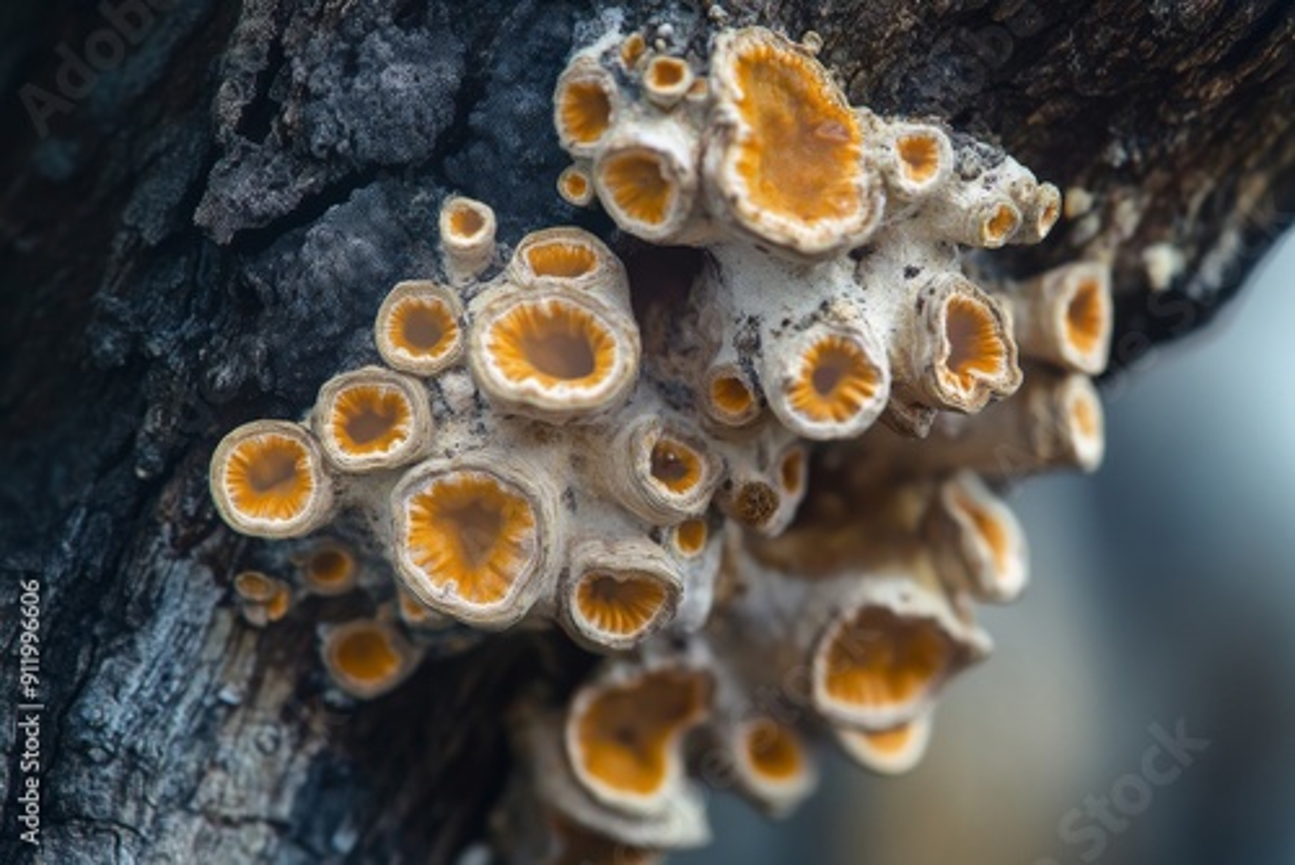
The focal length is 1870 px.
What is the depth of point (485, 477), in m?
0.135
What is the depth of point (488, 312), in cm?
13.3
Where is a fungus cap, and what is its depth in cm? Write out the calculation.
Pixel: (786, 148)
Opposite edges: (734, 32), (832, 255)
Size in the image = sqrt((832 - 734)**2 + (255 - 32)**2) = 244 px
Real size ~ 1.7 cm
Distance = focal length * real size / size in the image = 1870 * 1.7 / 244 = 13.0 cm
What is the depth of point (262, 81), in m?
0.138
